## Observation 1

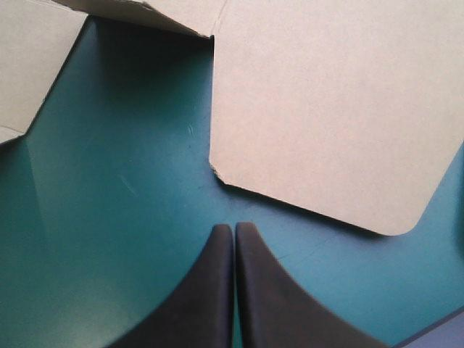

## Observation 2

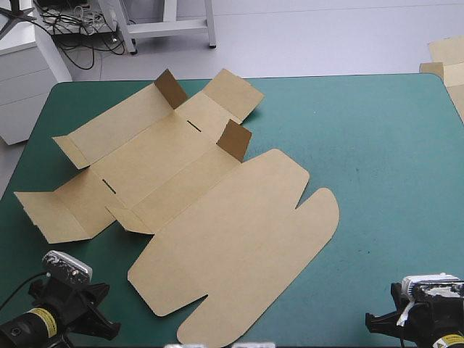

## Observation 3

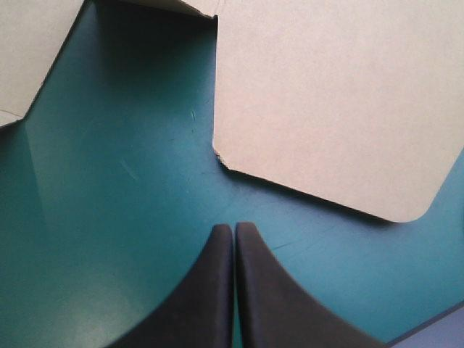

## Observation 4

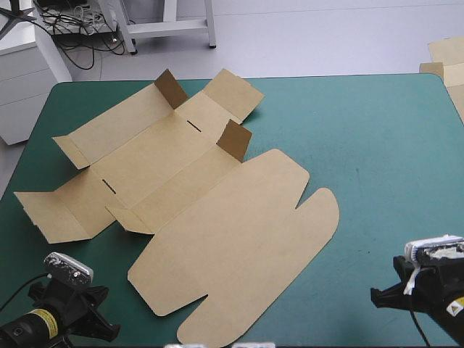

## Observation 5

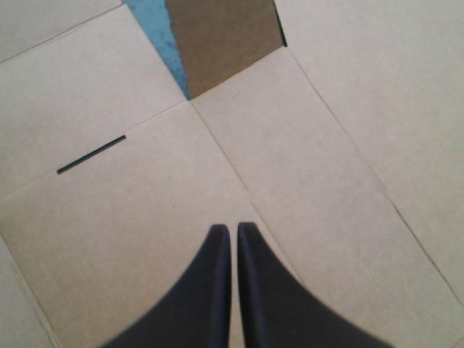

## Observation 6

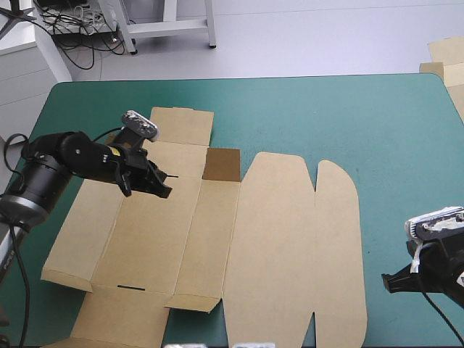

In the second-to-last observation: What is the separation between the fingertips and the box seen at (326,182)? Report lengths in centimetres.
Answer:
About 21.0 centimetres.
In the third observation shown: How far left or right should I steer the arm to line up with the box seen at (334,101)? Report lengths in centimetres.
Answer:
Right by 6.6 centimetres.
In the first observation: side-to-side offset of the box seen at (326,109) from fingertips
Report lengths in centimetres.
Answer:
Right by 6.4 centimetres.
